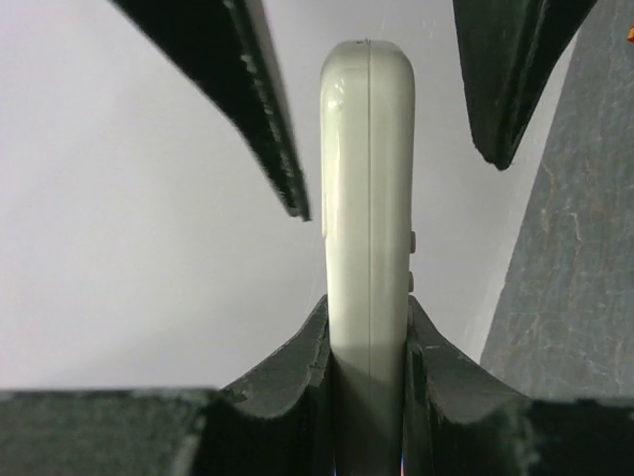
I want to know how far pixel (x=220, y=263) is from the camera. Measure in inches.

roughly 23.2 in

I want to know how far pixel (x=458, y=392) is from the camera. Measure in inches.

roughly 2.8 in

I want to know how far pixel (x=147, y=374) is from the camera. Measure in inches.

roughly 24.0 in

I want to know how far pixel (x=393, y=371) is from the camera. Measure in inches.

roughly 3.7 in

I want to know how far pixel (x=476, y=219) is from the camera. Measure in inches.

roughly 23.2 in

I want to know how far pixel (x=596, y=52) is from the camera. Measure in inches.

roughly 19.1 in

